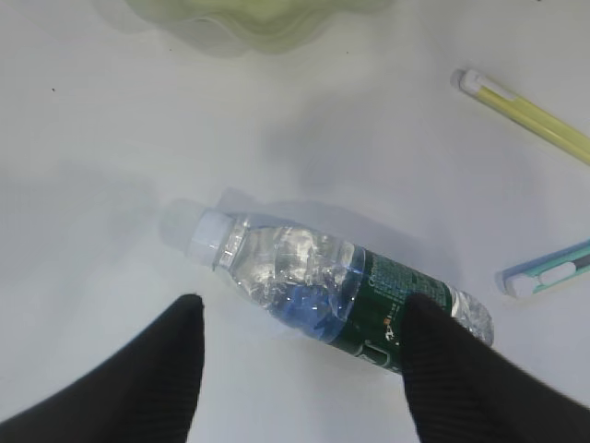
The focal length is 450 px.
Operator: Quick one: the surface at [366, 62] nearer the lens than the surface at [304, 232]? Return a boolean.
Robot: false
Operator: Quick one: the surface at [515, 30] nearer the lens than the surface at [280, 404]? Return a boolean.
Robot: false
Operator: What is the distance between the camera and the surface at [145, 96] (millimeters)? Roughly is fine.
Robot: 301
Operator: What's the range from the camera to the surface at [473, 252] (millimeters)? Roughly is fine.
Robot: 316
